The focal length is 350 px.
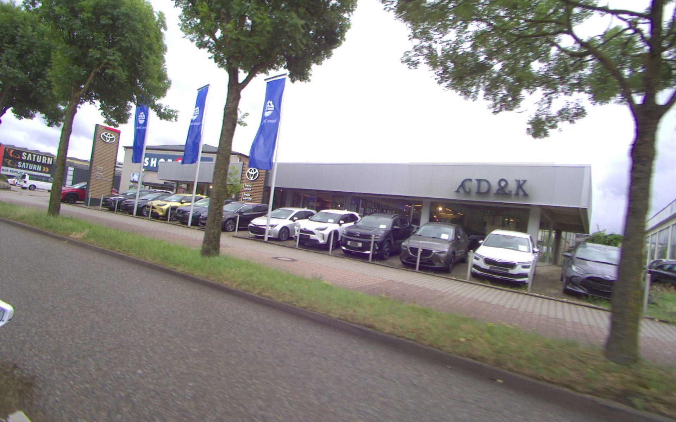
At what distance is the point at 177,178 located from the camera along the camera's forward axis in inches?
1165

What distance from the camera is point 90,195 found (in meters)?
22.4

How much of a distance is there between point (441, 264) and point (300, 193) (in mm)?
16446

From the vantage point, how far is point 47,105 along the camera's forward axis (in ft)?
53.7

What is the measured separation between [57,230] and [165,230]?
503cm

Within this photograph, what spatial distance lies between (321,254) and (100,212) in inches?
583

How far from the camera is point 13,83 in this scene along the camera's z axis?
13.8m

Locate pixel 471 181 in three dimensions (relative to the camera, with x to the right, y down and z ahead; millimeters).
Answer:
(5658, -1616, 14933)

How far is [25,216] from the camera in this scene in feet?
37.3

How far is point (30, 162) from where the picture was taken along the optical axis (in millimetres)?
64957

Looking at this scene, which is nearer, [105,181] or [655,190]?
[655,190]

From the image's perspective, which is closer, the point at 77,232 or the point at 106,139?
the point at 77,232

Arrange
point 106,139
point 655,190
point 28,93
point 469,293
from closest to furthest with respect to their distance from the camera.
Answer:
point 655,190 < point 469,293 < point 28,93 < point 106,139

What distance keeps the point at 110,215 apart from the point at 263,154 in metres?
9.79

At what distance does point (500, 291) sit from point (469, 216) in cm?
1627

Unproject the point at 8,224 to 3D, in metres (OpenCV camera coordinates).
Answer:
(-10.58, 0.11, 11.10)

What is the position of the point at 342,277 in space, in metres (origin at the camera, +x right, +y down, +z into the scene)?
(0.08, 1.37, 8.68)

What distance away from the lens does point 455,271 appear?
1212 cm

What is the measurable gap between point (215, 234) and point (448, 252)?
7.56m

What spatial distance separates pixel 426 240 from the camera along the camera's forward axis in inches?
477

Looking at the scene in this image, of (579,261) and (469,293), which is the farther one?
(579,261)

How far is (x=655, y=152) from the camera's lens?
3840 millimetres

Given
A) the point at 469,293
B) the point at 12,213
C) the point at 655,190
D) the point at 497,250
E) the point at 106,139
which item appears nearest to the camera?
the point at 655,190
